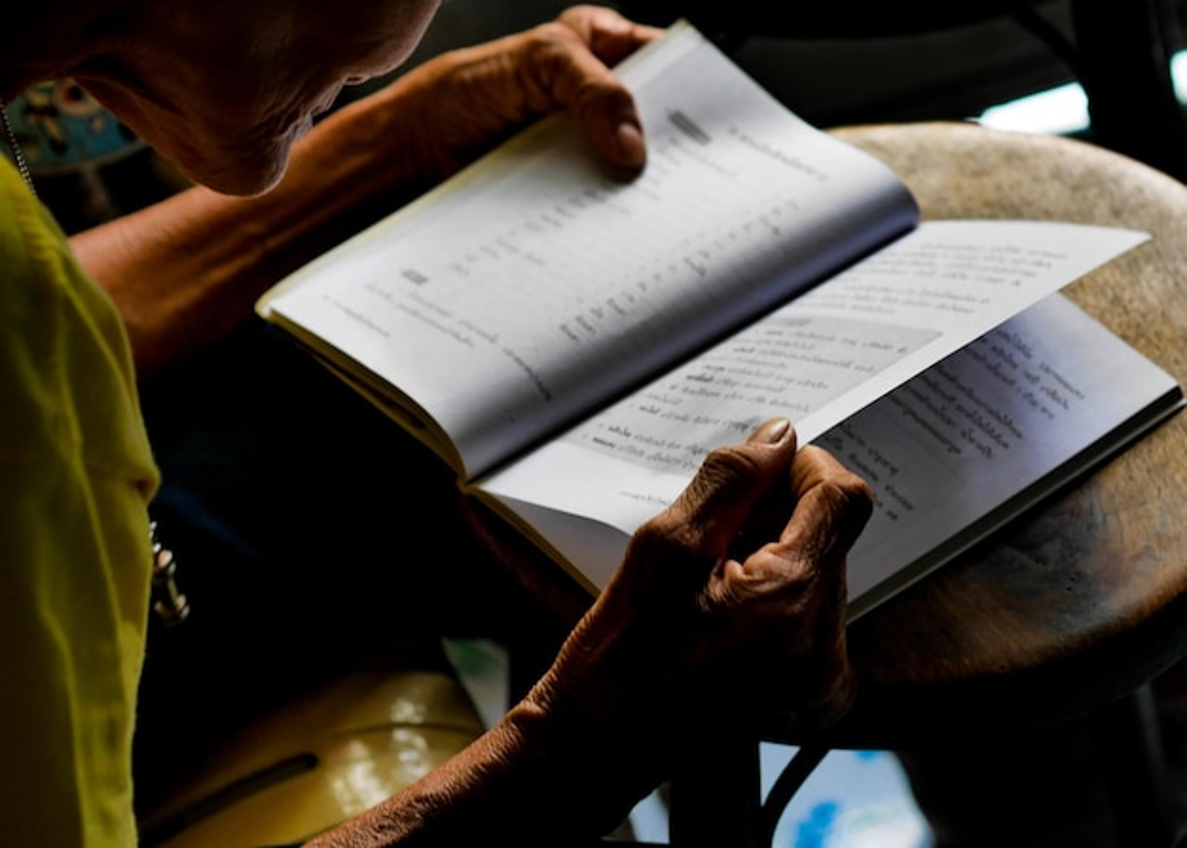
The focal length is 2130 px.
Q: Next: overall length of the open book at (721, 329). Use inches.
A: roughly 10.6 inches
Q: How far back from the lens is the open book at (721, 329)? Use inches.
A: roughly 25.9 inches
